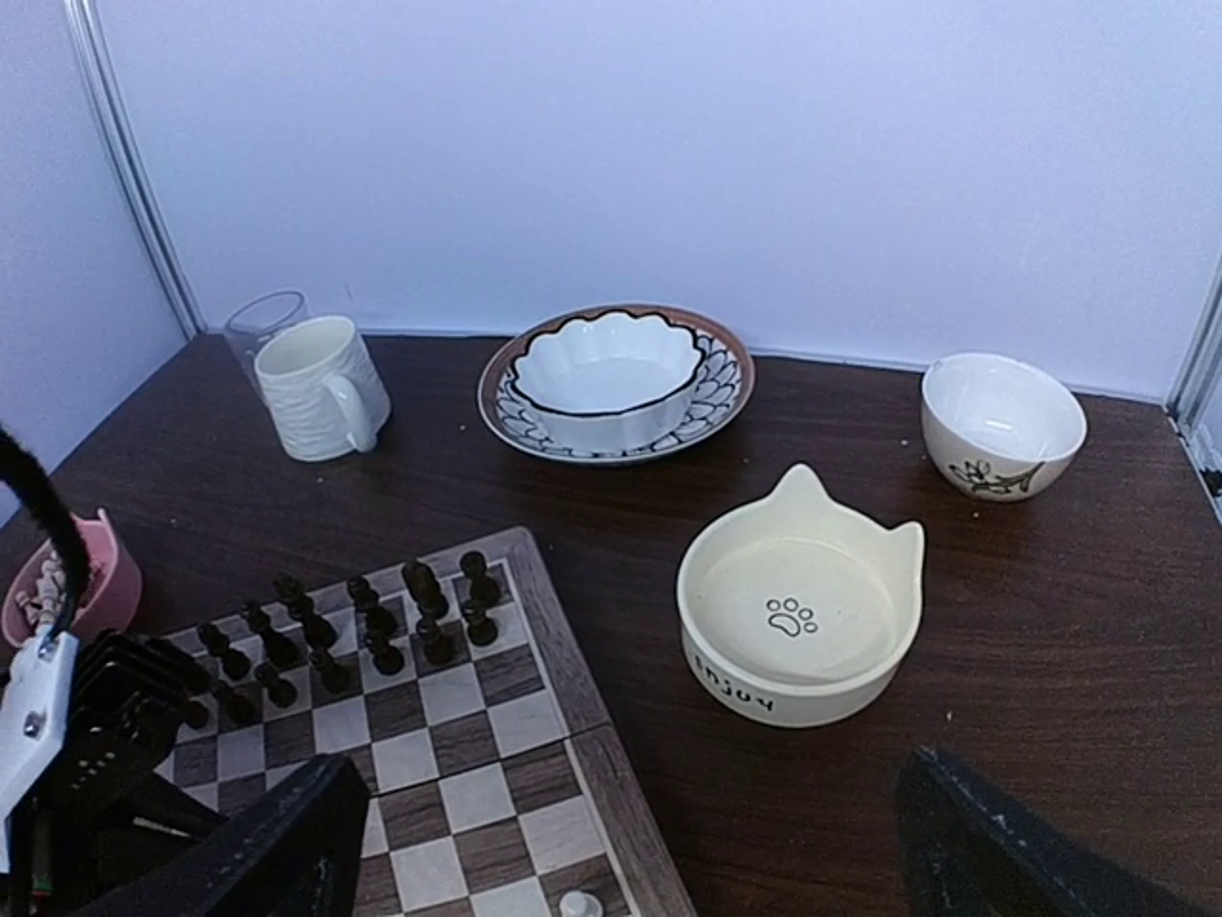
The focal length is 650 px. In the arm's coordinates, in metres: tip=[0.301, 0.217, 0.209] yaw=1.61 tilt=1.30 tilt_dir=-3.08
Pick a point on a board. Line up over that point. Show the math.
Board: at (506, 803)
Spot straight below the gripper: below the image
Error right in the image ≈ -0.074 m
Error up in the image ≈ 0.063 m
Image right, in the arm's axes = (cos(yaw), sin(yaw)) = (cos(1.61), sin(1.61)) = (-0.039, 0.999)
Image up, in the arm's axes = (-sin(yaw), cos(yaw)) = (-0.999, -0.039)
Move = error right × image right + error up × image up = -0.074 × (-0.039, 0.999) + 0.063 × (-0.999, -0.039) = (-0.060, -0.076) m
New position = tip + move = (0.301, 0.217) + (-0.060, -0.076) = (0.241, 0.141) m
Distance to move = √((-0.060)² + (-0.076)²) = 0.097 m
Already lined up (within 0.02 m)? 0.097 ≥ 0.02, so no
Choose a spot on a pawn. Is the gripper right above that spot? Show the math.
Pawn: at (281, 692)
Spot straight below the gripper: below the image
Error right in the image ≈ -0.201 m
Error up in the image ≈ 0.113 m
Image right, in the arm's axes = (cos(yaw), sin(yaw)) = (cos(1.61), sin(1.61)) = (-0.039, 0.999)
Image up, in the arm's axes = (-sin(yaw), cos(yaw)) = (-0.999, -0.039)
Move = error right × image right + error up × image up = -0.201 × (-0.039, 0.999) + 0.113 × (-0.999, -0.039) = (-0.105, -0.205) m
New position = tip + move = (0.301, 0.217) + (-0.105, -0.205) = (0.196, 0.012) m
Distance to move = √((-0.105)² + (-0.205)²) = 0.230 m
Lined up (within 0.02 m)? 0.230 ≥ 0.02, so no
